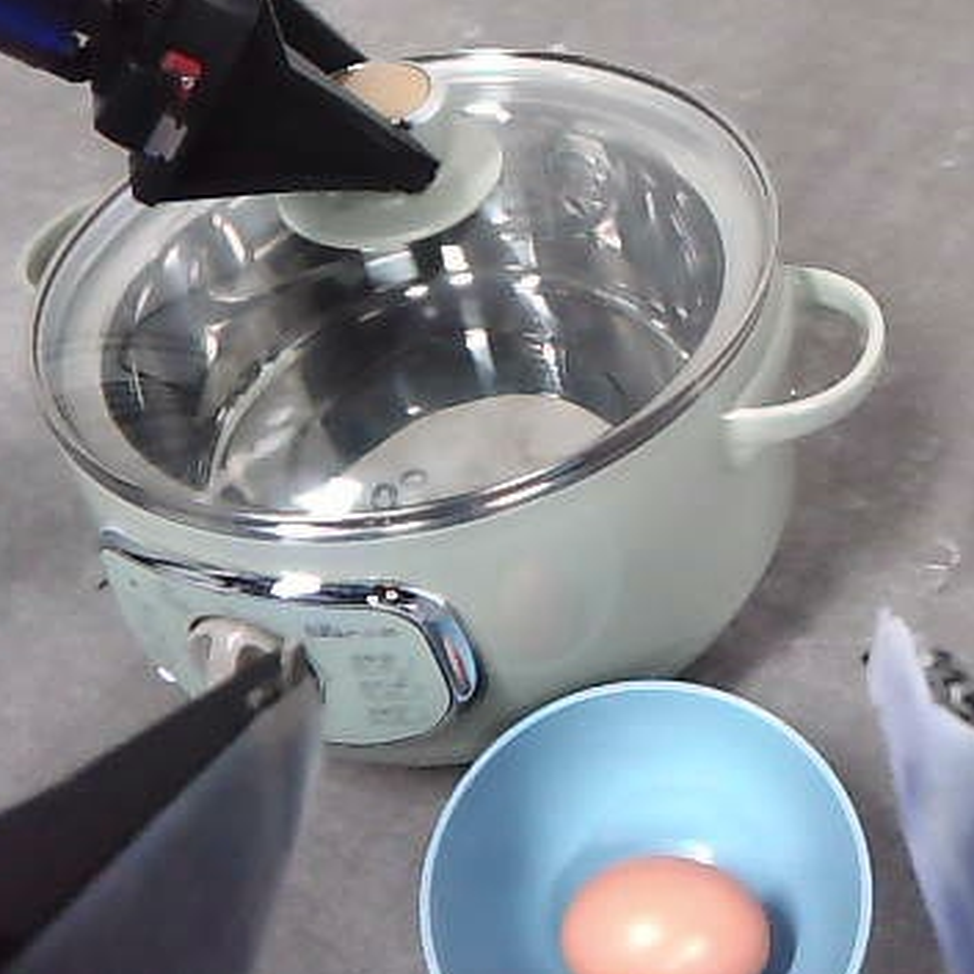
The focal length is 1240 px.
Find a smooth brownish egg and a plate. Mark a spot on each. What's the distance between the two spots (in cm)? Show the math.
Smooth brownish egg: at (666, 931), depth ≈ 34.2 cm
Plate: at (492, 884), depth ≈ 35.9 cm
Offset in the image plane ≈ 5.0 cm
Depth offset = 35.9 - 34.2 = 1.7 cm
Distance = √(offset in the image plane² + depth offset²) = √(5.0² + 1.7²) = 5.3 cm
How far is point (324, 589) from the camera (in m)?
0.33
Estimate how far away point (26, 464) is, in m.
0.55
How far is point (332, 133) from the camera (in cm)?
34.2
